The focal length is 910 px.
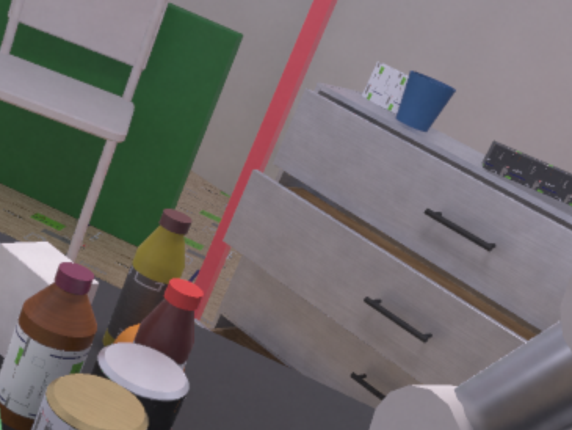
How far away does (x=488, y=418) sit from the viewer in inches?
20.58

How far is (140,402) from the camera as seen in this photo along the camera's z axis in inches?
25.30

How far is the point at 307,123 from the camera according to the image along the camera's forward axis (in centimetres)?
169.9

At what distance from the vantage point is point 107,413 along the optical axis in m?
0.591

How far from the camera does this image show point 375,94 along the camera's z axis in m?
1.795

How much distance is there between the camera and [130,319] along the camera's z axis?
893mm
